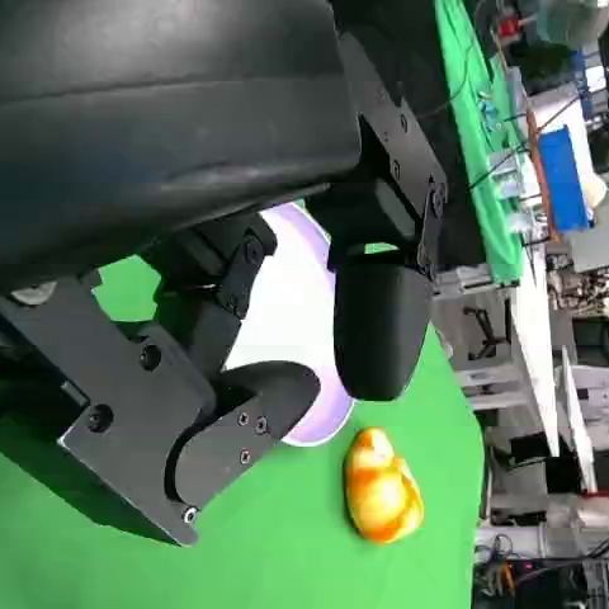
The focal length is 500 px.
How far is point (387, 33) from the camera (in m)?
0.879
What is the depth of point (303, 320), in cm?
43.0
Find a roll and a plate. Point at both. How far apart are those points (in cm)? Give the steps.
Roll: at (385, 487), depth ≈ 44.1 cm
Plate: at (296, 317), depth ≈ 42.1 cm
Gap across the image ≈ 16.9 cm
Depth gap = 44.1 - 42.1 = 2.0 cm
Distance = √(gap across the image² + depth gap²) = √(16.9² + 2.0²) = 17.0 cm
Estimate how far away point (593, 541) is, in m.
1.863
